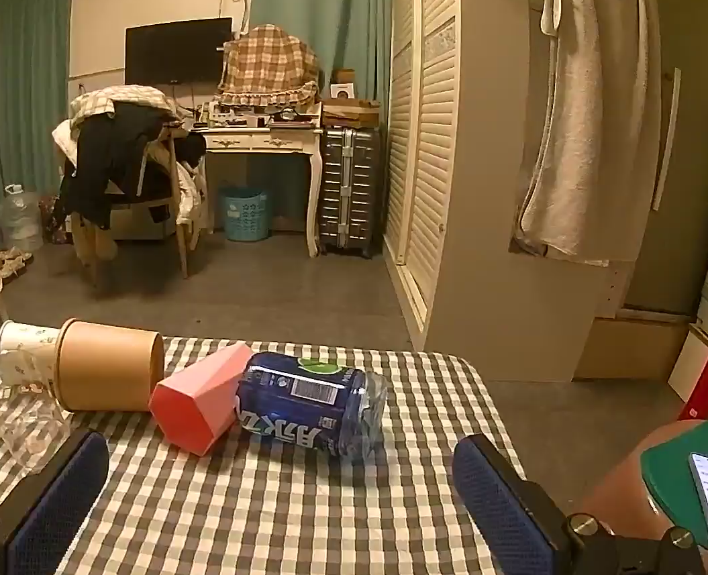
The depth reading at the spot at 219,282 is 1.9 metres.
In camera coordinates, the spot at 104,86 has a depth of 2.3 metres.
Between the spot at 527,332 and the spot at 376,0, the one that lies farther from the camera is the spot at 376,0.
